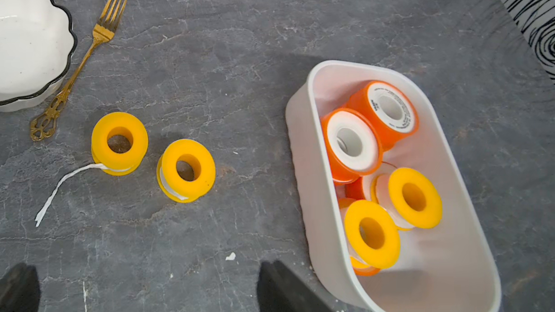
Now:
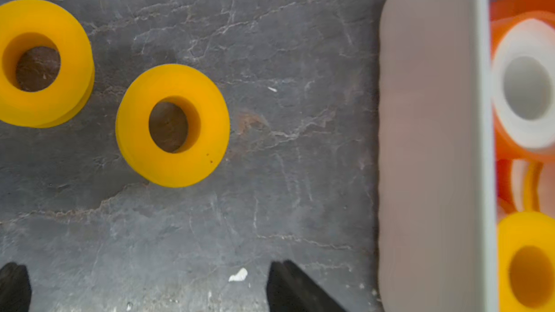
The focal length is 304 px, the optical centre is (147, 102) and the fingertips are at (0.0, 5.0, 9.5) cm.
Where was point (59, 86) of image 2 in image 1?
[133, 151]
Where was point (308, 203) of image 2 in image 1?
[264, 214]
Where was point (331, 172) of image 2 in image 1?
[273, 197]
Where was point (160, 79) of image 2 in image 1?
[179, 146]
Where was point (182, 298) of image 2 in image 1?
[200, 270]
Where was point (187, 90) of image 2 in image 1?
[193, 151]
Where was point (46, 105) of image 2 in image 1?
[127, 160]
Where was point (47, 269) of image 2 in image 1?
[126, 253]
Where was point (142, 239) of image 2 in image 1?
[175, 235]
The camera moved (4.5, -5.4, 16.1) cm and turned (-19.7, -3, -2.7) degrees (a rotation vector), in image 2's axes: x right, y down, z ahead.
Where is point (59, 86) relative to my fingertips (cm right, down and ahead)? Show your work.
Same point in image 1: (133, 151)
Lens distortion: small
With the camera's turn undone = (133, 151) rotated by (19.7, 3, 2.7) degrees = (149, 45)
Shift in x = 149 − 59 = 90 px
Pixels from centre = 149 − 147 = 2 px
Depth = (focal length × move right − pixels from centre × move ahead) ÷ shift = (304 × 4.5 − 2 × 16.1) ÷ 90 = (1368 − 32.2) ÷ 90 = 1335.8 ÷ 90 = 14.8 cm
Right of the camera = (x − centre x) × depth ÷ focal length = (59 − 147) × 14.8 ÷ 304 = -4.3 cm
Down from the camera = (y − centre y) × depth ÷ focal length = (86 − 102) × 14.8 ÷ 304 = -0.8 cm
From the fingertips = (right, down, depth) − fingertips = (-4.3, -0.8, 14.8) − (0.0, 5.0, 9.5) = (-4.3, -5.8, 5.3) cm
Would closing now pinch that exact spot? no
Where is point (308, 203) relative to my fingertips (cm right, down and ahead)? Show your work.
Same point in image 1: (264, 214)
Lens distortion: small
With the camera's turn undone = (264, 214) rotated by (19.7, 3, 2.7) degrees = (272, 111)
Shift in y = 111 − 203 = -92 px
Pixels from centre = 111 − 102 = 9 px
Depth = (focal length × move down − pixels from centre × move ahead) ÷ shift = (304 × (-5.4) − 9 × 16.1) ÷ (-92) = (-1641.6 − 144.9) ÷ (-92) = -1786.5 ÷ (-92) = 19.4 cm
Right of the camera ≈ 10.4 cm
Down from the camera ≈ 6.0 cm
From the fingertips = (right, down, depth) − fingertips = (10.4, 6.0, 19.4) − (0.0, 5.0, 9.5) = (10.4, 1.0, 9.9) cm
Would closing now pinch that exact spot? no
